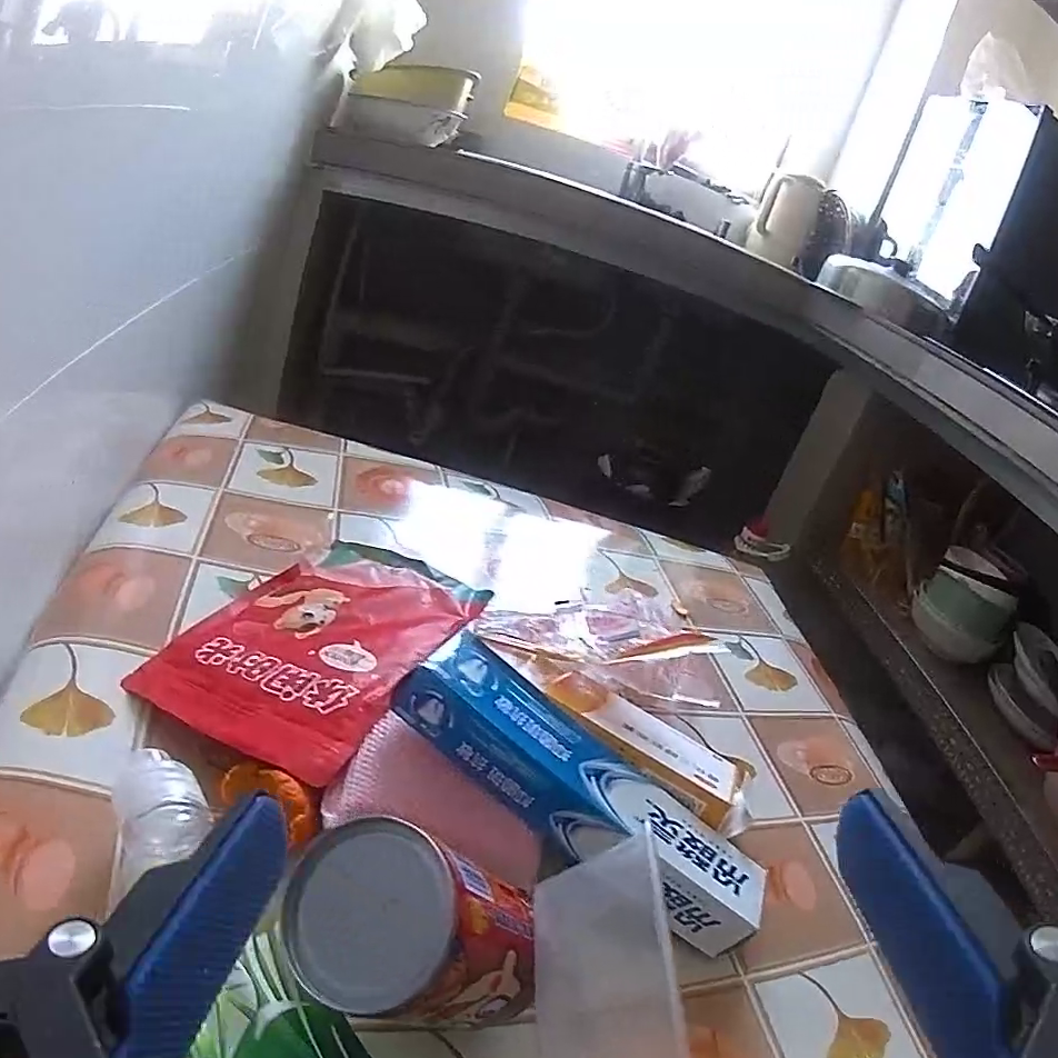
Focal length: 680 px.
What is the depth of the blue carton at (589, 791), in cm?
31.8
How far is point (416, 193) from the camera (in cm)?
93.9
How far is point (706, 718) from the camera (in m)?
0.465
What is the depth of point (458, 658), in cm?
31.3
